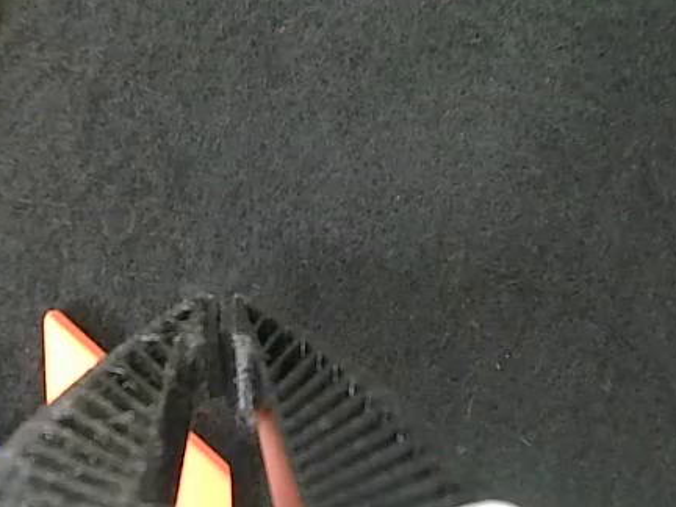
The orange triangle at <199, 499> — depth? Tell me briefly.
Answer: Somewhere near 5.6 in.
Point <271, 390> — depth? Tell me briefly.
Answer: Somewhere near 4.1 in.
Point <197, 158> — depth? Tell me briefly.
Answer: Somewhere near 5.6 in.
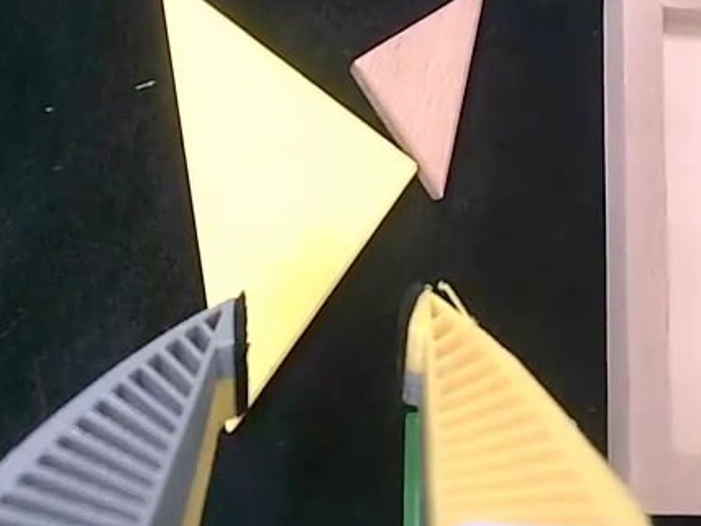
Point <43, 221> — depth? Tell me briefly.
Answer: Somewhere near 5.9 in.
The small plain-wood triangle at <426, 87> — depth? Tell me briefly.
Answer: Somewhere near 6.5 in.
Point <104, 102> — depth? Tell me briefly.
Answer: Somewhere near 6.0 in.
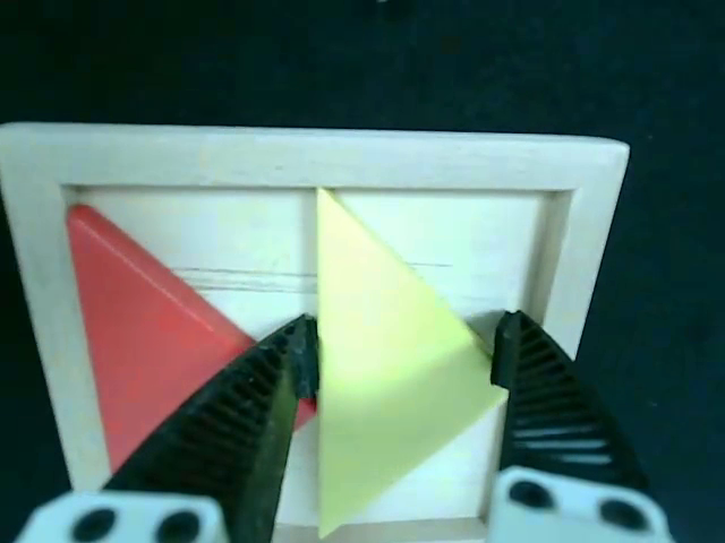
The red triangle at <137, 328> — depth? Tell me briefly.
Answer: Somewhere near 4.5 in.
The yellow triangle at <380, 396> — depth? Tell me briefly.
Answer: Somewhere near 5.2 in.
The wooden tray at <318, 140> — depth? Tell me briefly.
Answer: Somewhere near 4.1 in.
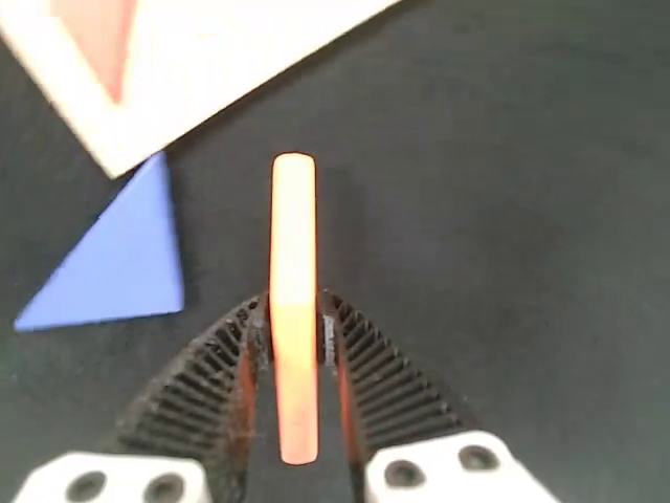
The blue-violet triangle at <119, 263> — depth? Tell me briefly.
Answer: Somewhere near 5.4 in.
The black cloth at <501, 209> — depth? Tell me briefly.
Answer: Somewhere near 6.5 in.
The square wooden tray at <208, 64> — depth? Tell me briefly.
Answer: Somewhere near 4.9 in.
